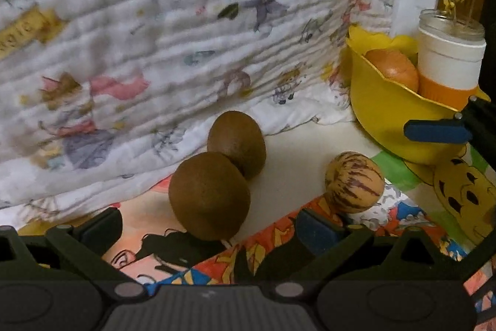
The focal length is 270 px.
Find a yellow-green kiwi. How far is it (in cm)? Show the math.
Location: (209, 191)
Edges: (179, 165), (239, 228)
Size in the image = sqrt((239 - 179)**2 + (228 - 165)**2) = 87 px
True size ~ 6.3 cm
Distance = focal length * true size / size in the image = 270 * 6.3 / 87 = 19.6 cm
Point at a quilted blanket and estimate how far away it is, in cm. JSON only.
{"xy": [87, 30], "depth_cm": 14.0}
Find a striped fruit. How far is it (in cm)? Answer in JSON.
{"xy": [355, 181], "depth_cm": 19.0}
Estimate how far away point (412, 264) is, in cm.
6.0
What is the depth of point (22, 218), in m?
0.172
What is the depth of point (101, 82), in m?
0.166
